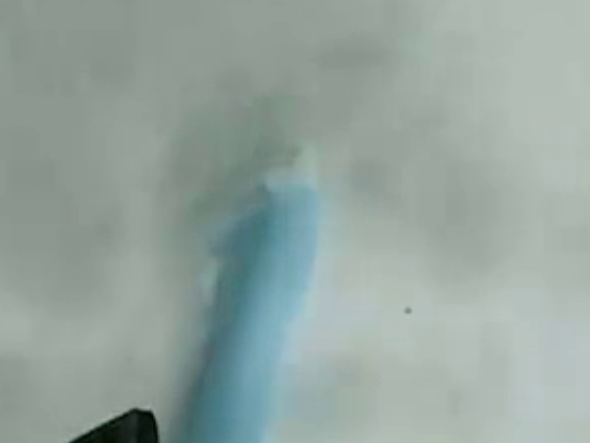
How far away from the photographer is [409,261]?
5.85 inches

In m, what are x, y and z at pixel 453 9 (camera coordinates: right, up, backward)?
(0.023, 0.031, -0.143)

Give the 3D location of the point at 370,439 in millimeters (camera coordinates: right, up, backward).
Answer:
(13, -37, -154)

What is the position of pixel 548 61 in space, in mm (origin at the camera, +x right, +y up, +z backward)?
(38, 24, -146)

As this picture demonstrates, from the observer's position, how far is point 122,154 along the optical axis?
0.14m

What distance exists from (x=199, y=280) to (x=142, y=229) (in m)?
0.01

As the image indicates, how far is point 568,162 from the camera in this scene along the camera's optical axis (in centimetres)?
14.9

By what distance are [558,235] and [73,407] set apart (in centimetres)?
8.3

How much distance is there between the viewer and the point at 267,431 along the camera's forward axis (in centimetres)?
15.1

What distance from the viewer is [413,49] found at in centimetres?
14.3

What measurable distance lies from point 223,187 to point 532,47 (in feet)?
0.17

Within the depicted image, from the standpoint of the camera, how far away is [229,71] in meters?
0.14

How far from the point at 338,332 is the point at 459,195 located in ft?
0.10

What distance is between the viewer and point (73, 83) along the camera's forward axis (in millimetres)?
136

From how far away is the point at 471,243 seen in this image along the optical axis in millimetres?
150

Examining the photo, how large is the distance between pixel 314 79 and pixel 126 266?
0.133 feet

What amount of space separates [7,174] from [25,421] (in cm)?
4.1

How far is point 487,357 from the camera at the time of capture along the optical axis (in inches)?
6.05
